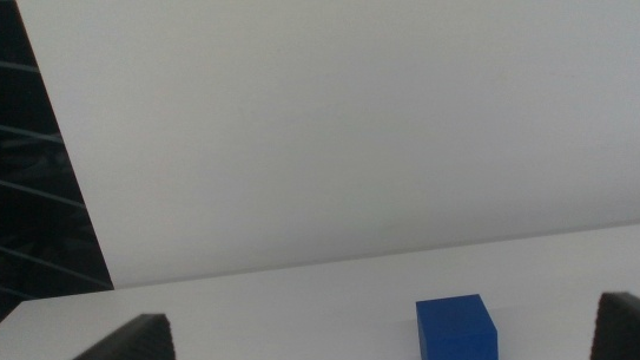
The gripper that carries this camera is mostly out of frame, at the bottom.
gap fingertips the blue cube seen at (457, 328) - 0.268 metres
